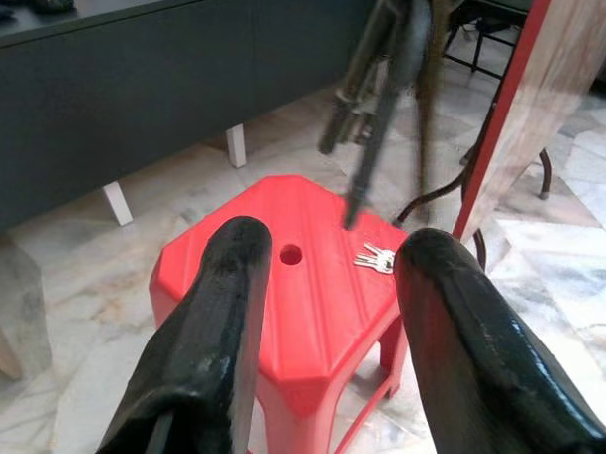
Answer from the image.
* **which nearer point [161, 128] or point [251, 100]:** point [161, 128]
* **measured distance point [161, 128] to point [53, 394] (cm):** 61.1
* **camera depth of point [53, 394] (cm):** 81.5
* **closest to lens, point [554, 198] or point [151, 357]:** point [151, 357]
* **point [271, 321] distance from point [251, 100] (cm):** 79.9
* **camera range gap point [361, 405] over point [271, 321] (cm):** 37.4
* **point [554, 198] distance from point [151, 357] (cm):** 147.7
